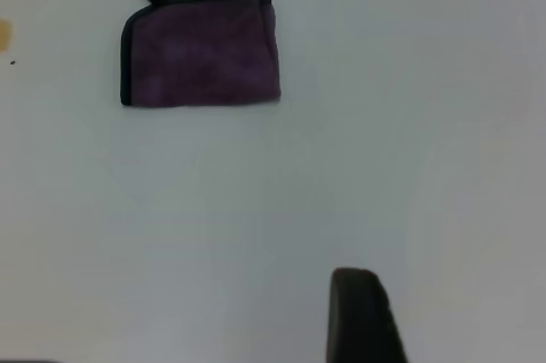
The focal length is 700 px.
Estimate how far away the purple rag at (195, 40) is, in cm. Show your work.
Real size ~ 12.8 cm
Opposite edges: (121, 40), (276, 40)
Size in pixels = 276 - 121 = 155 px
Depth = focal length * real size / size in pixels = 700 * 12.8 / 155 = 57.8 cm
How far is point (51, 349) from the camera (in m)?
0.46
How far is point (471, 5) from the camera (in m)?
0.62
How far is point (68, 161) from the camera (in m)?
0.53
